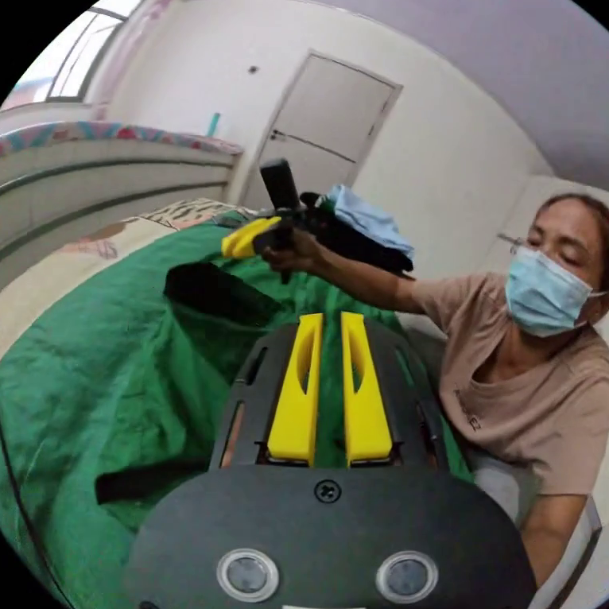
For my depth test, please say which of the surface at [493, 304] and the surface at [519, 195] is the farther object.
surface at [519, 195]
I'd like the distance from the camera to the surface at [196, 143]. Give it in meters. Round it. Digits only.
1.4
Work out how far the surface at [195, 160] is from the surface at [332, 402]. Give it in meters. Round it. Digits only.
2.0
